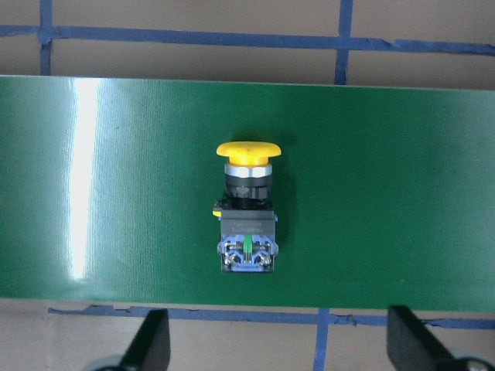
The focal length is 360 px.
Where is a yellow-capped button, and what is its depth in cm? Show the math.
Pixel: (243, 154)
Endpoints: (217, 154), (280, 154)
Apparent span = 280 - 217 = 63 px
Actual span: about 3.9 cm
Distance = focal length * actual span / apparent span = 360 * 3.9 / 63 = 22.3 cm
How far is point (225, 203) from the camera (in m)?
0.225
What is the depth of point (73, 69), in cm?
29.3
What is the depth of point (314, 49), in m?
0.290
